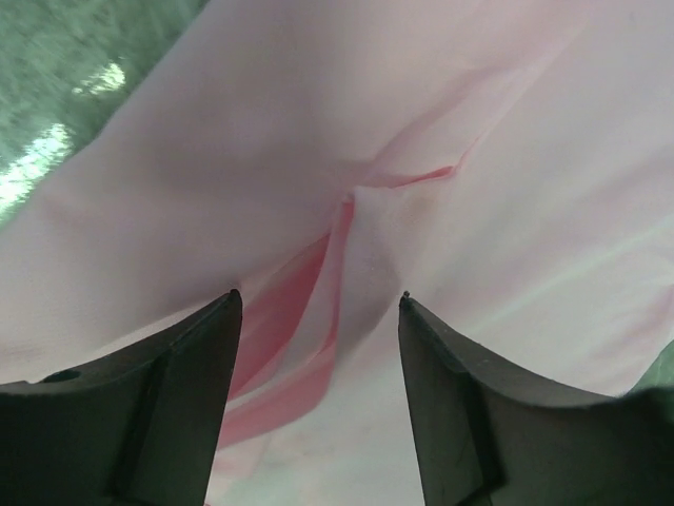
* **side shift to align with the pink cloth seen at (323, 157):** 1 mm right
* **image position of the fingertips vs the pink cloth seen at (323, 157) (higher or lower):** lower
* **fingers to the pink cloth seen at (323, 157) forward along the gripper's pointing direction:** 46 mm
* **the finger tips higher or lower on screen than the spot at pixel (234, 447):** higher
